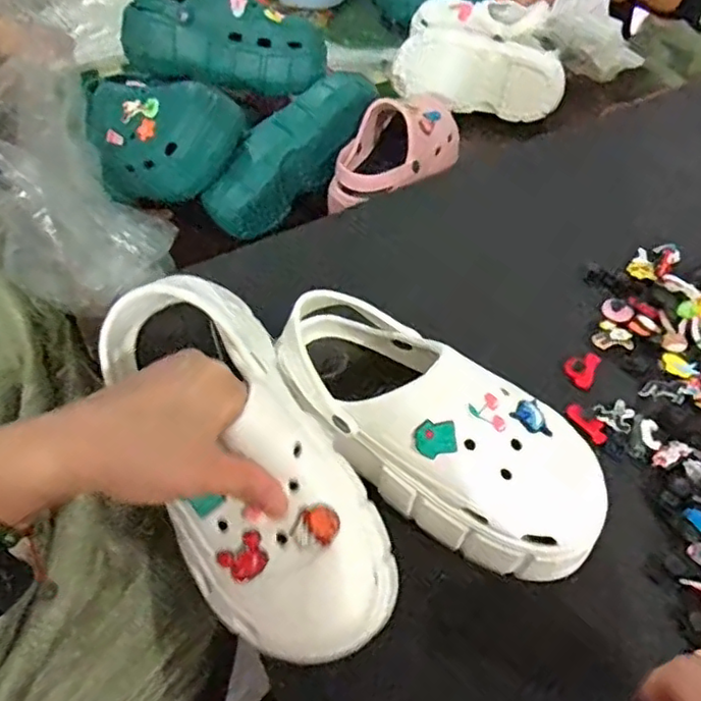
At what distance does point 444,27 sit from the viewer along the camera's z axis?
3.358ft

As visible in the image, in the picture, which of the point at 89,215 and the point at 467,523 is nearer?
the point at 467,523

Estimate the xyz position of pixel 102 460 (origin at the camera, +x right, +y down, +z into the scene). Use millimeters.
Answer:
(-118, 52, 307)

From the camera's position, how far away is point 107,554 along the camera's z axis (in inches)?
22.21

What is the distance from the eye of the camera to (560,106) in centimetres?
94.6

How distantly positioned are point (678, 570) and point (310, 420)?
26.0cm

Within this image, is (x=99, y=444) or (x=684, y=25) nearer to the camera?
(x=99, y=444)

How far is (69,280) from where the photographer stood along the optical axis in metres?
0.693

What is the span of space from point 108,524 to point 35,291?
29.6 centimetres

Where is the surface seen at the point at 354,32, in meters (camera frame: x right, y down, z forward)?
(0.007, -0.583, 1.186)

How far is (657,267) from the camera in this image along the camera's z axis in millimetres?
595

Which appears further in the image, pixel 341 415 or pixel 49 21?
pixel 49 21

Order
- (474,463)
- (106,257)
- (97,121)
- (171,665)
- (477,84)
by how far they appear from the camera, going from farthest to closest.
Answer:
1. (477,84)
2. (97,121)
3. (106,257)
4. (171,665)
5. (474,463)

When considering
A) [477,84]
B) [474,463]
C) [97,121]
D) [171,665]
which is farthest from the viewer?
[477,84]

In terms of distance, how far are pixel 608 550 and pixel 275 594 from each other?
0.235 meters

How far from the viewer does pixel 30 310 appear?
0.709 metres

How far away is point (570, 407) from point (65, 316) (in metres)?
0.544

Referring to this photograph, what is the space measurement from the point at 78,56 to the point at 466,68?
2.247ft

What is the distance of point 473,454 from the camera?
0.397m

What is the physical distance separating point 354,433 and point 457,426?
6.9 cm

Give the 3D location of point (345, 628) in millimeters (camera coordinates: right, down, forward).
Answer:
(-3, 152, 354)

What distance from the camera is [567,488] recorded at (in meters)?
0.399

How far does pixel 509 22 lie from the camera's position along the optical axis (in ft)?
3.222
